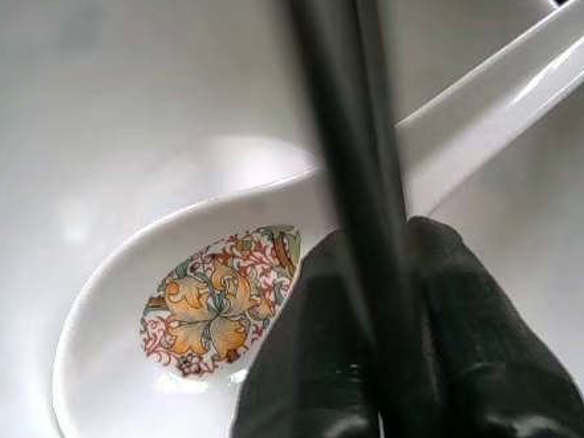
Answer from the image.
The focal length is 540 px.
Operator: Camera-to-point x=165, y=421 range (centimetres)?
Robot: 12.9 cm
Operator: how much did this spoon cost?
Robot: i can't tell the price from a photo.
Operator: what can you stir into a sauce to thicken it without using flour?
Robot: a cornstarch slurry
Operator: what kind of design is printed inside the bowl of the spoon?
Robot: it's a floral design with a big orange-yellow flower and curly red vines.
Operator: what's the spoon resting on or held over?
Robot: a plain white surface
